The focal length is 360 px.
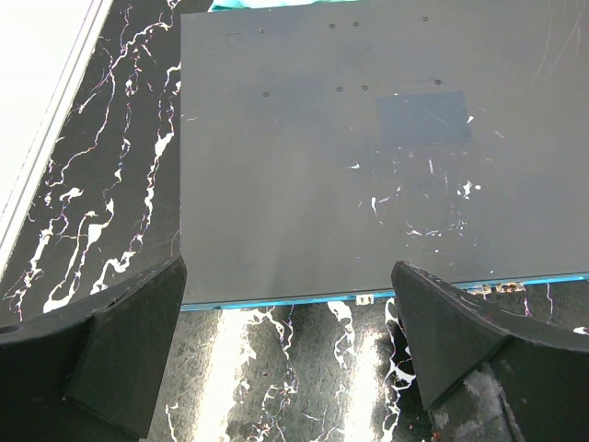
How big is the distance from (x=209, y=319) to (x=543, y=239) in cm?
29.3

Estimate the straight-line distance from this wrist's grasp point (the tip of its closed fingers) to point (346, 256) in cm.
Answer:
14.9

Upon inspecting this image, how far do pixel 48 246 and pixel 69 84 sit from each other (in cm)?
17.9

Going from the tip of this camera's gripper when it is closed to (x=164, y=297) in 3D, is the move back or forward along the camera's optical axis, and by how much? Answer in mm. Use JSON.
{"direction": "back", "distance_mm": 25}

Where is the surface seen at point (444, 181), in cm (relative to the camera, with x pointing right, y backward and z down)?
(12.7, -30.6, -3.6)

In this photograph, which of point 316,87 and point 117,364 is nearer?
point 117,364

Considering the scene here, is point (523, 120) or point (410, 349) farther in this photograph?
point (523, 120)

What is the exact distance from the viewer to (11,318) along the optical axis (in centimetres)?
32.6

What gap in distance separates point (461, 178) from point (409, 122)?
0.220 ft

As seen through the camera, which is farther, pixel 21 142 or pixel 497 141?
pixel 21 142

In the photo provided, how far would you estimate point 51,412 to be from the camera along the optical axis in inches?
2.65

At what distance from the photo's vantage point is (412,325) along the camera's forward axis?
0.427 ft

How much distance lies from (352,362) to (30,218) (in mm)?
337

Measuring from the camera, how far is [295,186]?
0.307 metres

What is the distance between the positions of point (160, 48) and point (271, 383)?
0.367m

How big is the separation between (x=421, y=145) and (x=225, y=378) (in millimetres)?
267

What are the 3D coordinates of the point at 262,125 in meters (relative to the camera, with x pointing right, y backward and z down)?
(-0.030, -0.321, -0.088)

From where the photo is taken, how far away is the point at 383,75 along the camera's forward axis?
0.332 meters

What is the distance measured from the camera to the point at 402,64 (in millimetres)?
334

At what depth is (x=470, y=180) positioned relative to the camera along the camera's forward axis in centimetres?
30.5

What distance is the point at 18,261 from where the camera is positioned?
0.339 meters

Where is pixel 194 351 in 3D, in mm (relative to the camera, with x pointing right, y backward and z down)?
(-90, -317, 112)

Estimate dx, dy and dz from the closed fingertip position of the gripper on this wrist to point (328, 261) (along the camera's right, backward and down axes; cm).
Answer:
(2.8, -14.2, 1.1)

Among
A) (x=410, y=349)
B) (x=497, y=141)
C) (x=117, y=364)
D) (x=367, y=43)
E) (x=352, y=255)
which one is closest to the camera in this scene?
(x=117, y=364)

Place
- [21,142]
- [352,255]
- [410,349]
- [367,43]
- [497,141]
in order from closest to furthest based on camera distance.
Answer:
[410,349], [352,255], [497,141], [367,43], [21,142]

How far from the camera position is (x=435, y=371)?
0.358ft

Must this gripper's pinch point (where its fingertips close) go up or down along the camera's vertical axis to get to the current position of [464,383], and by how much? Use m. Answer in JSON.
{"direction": "down", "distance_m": 0.022}
